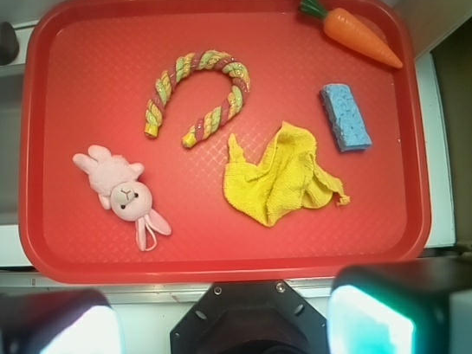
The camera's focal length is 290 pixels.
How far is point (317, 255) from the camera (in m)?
0.281
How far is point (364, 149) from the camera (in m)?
0.289
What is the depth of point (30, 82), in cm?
27.7
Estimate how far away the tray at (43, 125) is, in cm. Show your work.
True size: about 40.5 cm
Edges: (21, 139), (423, 139)
Size in pixels = 423 - 21 = 402 px
Distance from the camera = focal length * true size / size in pixels = 290 * 40.5 / 402 = 29.2 cm
